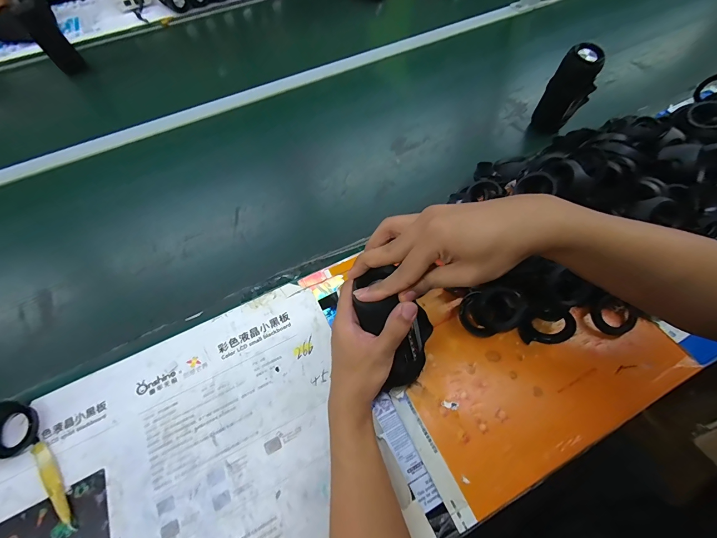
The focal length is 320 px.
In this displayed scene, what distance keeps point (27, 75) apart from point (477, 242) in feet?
5.199

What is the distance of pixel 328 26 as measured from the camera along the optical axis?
124.7cm

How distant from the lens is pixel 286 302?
0.490 meters

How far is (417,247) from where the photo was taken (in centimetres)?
28.4

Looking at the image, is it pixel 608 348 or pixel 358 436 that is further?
pixel 608 348

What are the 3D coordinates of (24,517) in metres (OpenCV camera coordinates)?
(-0.386, 0.287, 0.368)

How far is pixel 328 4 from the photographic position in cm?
119.9

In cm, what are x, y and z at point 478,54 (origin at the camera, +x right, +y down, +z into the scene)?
(37.2, -66.4, 98.5)

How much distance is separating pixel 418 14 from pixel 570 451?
143.4 centimetres

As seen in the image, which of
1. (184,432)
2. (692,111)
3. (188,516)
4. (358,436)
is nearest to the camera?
(358,436)

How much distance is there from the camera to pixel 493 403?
0.407m

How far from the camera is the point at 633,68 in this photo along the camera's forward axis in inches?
31.79

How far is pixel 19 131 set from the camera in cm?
116.4

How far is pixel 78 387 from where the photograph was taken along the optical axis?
433 millimetres

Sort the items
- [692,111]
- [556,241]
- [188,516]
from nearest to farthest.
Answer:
[556,241] < [188,516] < [692,111]

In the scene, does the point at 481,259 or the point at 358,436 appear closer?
the point at 481,259

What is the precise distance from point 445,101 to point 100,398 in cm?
117.5

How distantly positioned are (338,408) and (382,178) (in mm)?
457

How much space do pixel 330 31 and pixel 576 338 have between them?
4.532 ft

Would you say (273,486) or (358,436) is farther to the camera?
(273,486)

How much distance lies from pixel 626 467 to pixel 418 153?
1.998ft

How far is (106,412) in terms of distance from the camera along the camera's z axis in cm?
42.3

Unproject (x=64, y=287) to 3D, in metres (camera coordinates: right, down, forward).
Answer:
(-0.493, 0.030, 0.535)
